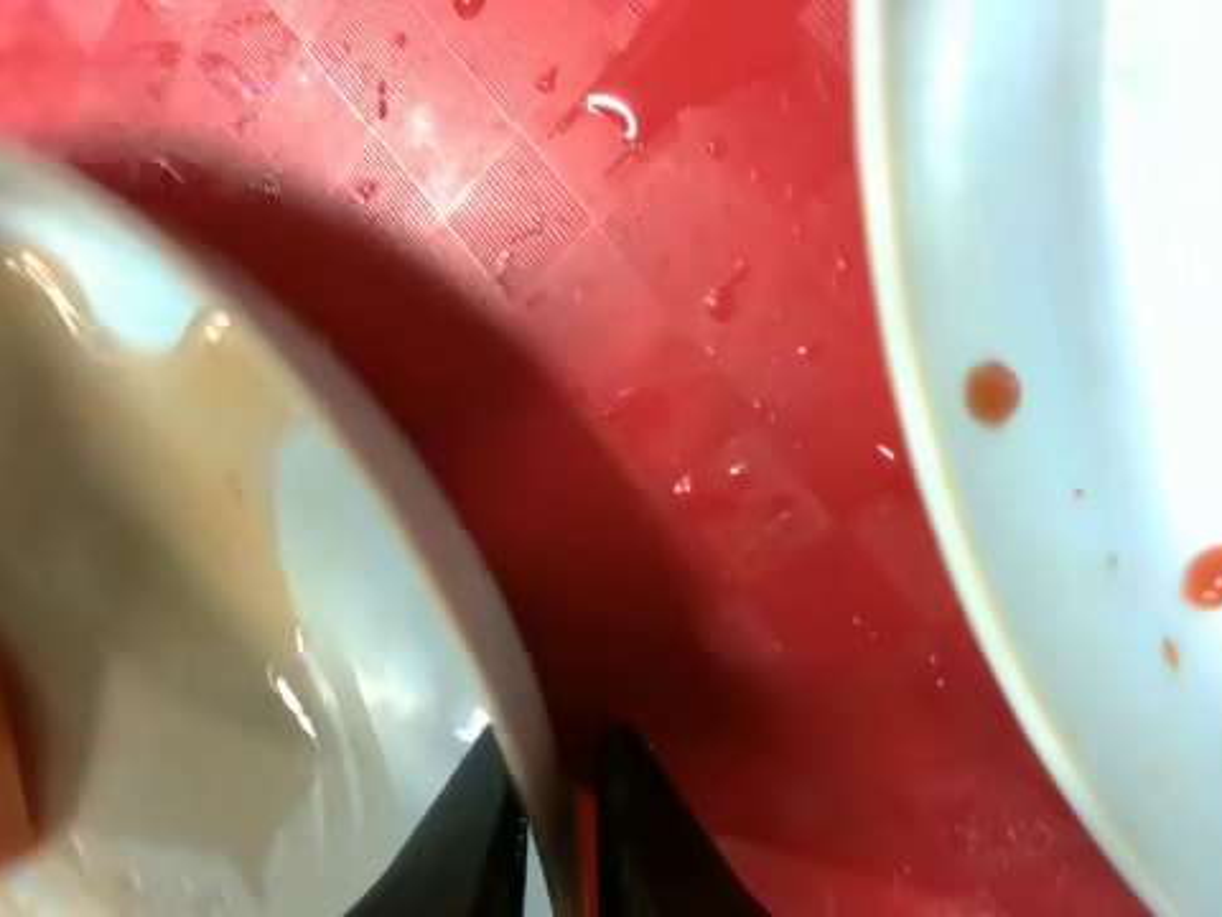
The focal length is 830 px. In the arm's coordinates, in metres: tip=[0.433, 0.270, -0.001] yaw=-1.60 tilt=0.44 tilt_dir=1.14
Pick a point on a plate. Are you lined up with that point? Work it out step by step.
Plate: at (1131, 383)
Going straight down, the gripper lands at: (558, 758)
Offset right in the picture ≈ 0.049 m
Offset up in the picture ≈ 0.047 m
Picture right, in the arm's axes = (cos(yaw), sin(yaw)) = (cos(-1.60), sin(-1.60)) = (-0.029, -1.000)
Picture up, in the arm's axes = (-sin(yaw), cos(yaw)) = (1.000, -0.029)
Move = offset right · picture right + offset up · picture up = 0.049 · (-0.029, -1.000) + 0.047 · (1.000, -0.029) = (0.046, -0.050) m
New position = tip + move = (0.433, 0.270) + (0.046, -0.050) = (0.479, 0.220) m
Length of the move = √(0.046² + (-0.050)²) = 0.068 m
Lined up (within 0.02 m)? 0.068 ≥ 0.02, so no
